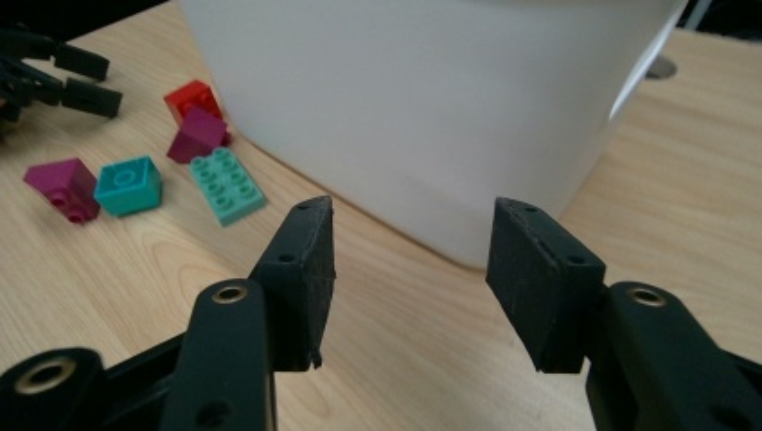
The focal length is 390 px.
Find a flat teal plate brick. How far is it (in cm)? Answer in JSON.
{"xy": [227, 184], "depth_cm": 26.3}
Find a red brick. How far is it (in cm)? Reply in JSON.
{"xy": [193, 97], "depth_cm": 30.1}
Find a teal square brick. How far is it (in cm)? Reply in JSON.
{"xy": [130, 184], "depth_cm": 25.5}
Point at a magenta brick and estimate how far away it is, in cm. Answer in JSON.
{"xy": [198, 133], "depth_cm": 28.0}
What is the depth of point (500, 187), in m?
0.152
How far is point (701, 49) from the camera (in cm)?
35.3
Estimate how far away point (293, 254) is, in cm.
7.7
